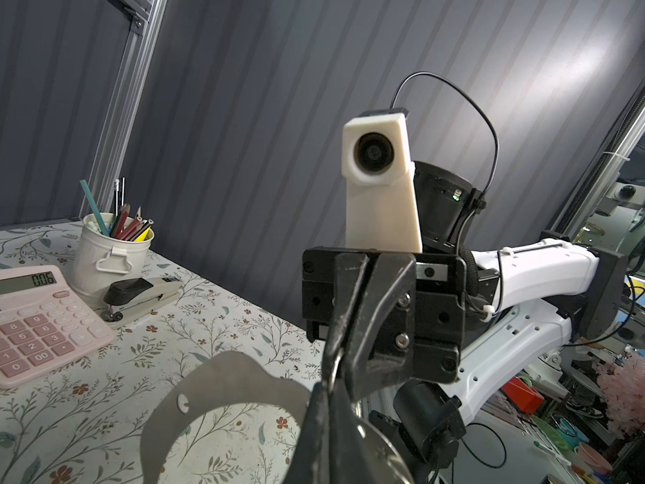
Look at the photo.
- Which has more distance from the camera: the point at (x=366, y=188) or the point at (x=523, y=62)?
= point at (x=523, y=62)
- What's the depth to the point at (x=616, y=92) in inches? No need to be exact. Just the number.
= 22
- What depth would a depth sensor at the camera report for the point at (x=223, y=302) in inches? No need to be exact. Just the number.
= 23
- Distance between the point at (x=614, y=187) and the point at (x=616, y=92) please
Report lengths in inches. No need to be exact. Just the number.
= 7
